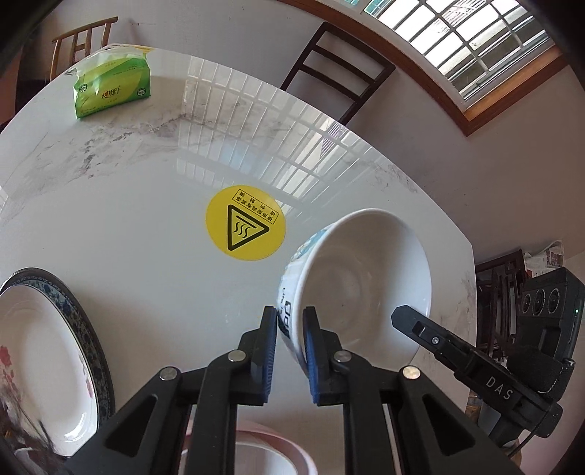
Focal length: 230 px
Depth difference? the round yellow warning sticker at (245, 223) vs. the white bowl at (358, 278). (Unit: cm) Reply in plain English. That's about 8.6 cm.
i need the depth for the spot at pixel (411, 166)
(Unit: cm) Reply in plain English. Depth: 100.8 cm.
How far into the scene is the spot at pixel (246, 392), counting from the camera, in cm? Reply in plain English. Estimated at 6.1 cm.
Distance from camera: which is greater, the spot at pixel (195, 176) or the spot at pixel (316, 200)? Reply in plain English. That's the spot at pixel (316, 200).
Given 10 cm, is the spot at pixel (96, 274) nearer the camera than that? no
how far away is the spot at pixel (445, 317) from the camera in this shot
(Unit: cm) Reply in plain English. 37.8 cm.
Less than 11 cm from the camera: is that where the spot at pixel (362, 415) is? yes
